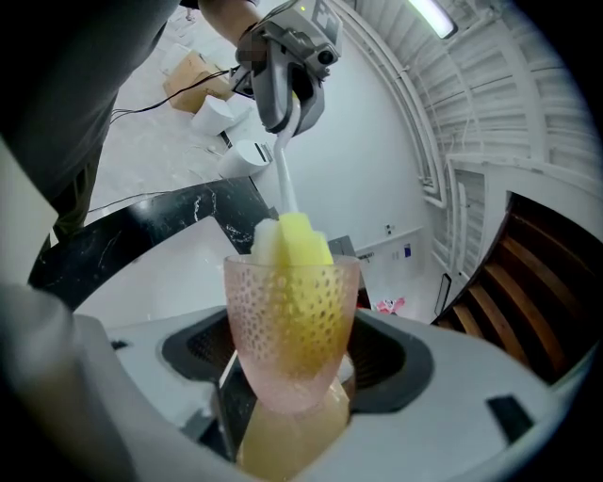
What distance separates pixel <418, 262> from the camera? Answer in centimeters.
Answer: Pixel <418, 262> sits about 219.2 centimeters away.
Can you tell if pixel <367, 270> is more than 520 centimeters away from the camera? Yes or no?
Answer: No
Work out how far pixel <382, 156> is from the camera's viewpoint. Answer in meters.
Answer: Maybe 1.643 meters.
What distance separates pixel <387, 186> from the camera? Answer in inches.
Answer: Estimated at 71.1 inches.
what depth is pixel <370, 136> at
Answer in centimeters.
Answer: It's 156.0 centimeters away.
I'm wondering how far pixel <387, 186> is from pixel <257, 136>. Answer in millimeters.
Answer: I get 2064 millimeters.
